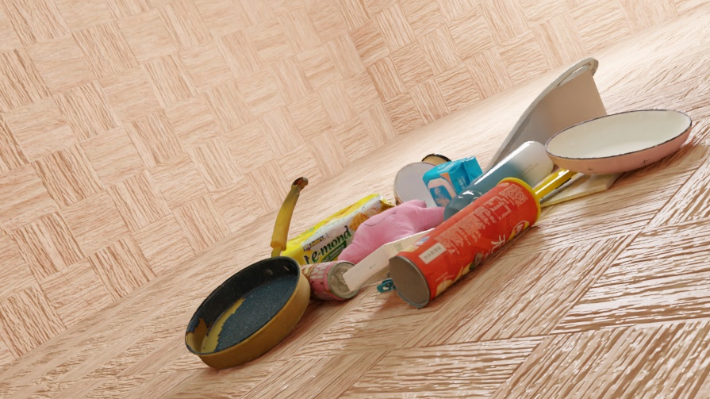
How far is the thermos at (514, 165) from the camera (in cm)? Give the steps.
Edge pixels: (444, 218), (544, 145)
Real size across the view ≈ 17.8 cm
Size in the image = √((544 − 444)² + (218 − 145)²) = 124 px
Focal length ≈ 730 px
Depth = focal length × real size ÷ size in the image = 730 × 17.8 ÷ 124 = 104.8 cm
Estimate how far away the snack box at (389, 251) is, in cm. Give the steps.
Edge pixels: (348, 287), (430, 229)
Real size across the view ≈ 13.2 cm
Size in the image = √((430 − 348)² + (287 − 229)²) = 100 px
Depth = focal length × real size ÷ size in the image = 730 × 13.2 ÷ 100 = 96.4 cm
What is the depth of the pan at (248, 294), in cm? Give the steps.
Edge pixels: (307, 183), (185, 344)
Real size across the view ≈ 30.7 cm
Size in the image = √((307 − 185)² + (344 − 183)²) = 202 px
Depth = focal length × real size ÷ size in the image = 730 × 30.7 ÷ 202 = 110.9 cm
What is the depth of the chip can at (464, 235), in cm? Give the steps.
Edge pixels: (395, 290), (535, 195)
Real size across the view ≈ 20.8 cm
Size in the image = √((535 − 395)² + (290 − 195)²) = 169 px
Depth = focal length × real size ÷ size in the image = 730 × 20.8 ÷ 169 = 89.8 cm
